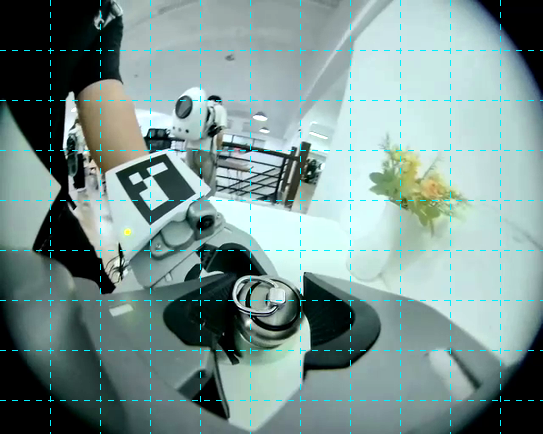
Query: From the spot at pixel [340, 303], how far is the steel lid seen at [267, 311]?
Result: 0.046 meters
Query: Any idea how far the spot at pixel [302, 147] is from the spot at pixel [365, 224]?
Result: 1.691 meters
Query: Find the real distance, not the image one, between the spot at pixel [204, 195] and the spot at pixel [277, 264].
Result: 0.234 meters
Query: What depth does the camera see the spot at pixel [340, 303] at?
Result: 0.054 meters
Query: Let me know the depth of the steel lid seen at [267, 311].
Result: 0.072 meters
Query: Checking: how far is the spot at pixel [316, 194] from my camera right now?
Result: 0.899 meters
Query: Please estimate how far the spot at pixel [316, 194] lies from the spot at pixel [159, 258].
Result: 0.938 meters
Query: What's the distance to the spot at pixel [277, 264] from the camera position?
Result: 0.280 meters
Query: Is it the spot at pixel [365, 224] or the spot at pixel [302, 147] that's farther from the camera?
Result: the spot at pixel [302, 147]
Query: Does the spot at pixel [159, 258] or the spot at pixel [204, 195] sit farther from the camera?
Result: the spot at pixel [204, 195]
